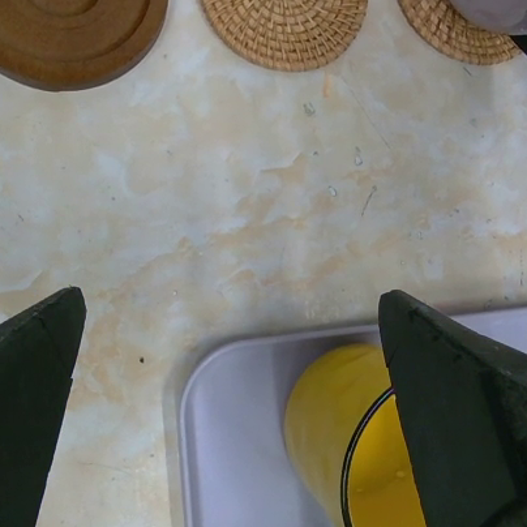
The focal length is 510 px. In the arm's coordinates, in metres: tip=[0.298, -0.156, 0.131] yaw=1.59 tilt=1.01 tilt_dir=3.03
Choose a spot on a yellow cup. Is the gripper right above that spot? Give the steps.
Yellow cup: at (345, 440)
Spot straight below the gripper: (191, 304)
Gap right in the picture ≈ 0.049 m
Gap up in the picture ≈ -0.051 m
Picture right, in the arm's axes = (cos(yaw), sin(yaw)) = (cos(1.59), sin(1.59)) = (-0.019, 1.000)
Picture up, in the arm's axes = (-sin(yaw), cos(yaw)) = (-1.000, -0.019)
Move = gap right * picture right + gap up * picture up = 0.049 * (-0.019, 1.000) + (-0.051) * (-1.000, -0.019) = (0.050, 0.050) m
Goal = tip + move = (0.298, -0.156) + (0.050, 0.050) = (0.348, -0.106) m
Distance to move = sqrt(0.050^2 + 0.050^2) = 0.071 m
Lined up (within 0.02 m)? 0.071 >= 0.02, so no
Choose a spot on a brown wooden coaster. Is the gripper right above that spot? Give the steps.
Brown wooden coaster: at (58, 3)
Spot straight below the gripper: (191, 304)
Gap right in the picture ≈ -0.069 m
Gap up in the picture ≈ 0.148 m
Picture right, in the arm's axes = (cos(yaw), sin(yaw)) = (cos(1.59), sin(1.59)) = (-0.019, 1.000)
Picture up, in the arm's axes = (-sin(yaw), cos(yaw)) = (-1.000, -0.019)
Move = gap right * picture right + gap up * picture up = -0.069 * (-0.019, 1.000) + 0.148 * (-1.000, -0.019) = (-0.147, -0.072) m
Goal = tip + move = (0.298, -0.156) + (-0.147, -0.072) = (0.151, -0.228) m
Distance to move = sqrt((-0.147)^2 + (-0.072)^2) = 0.164 m
Lined up (within 0.02 m)? 0.164 >= 0.02, so no
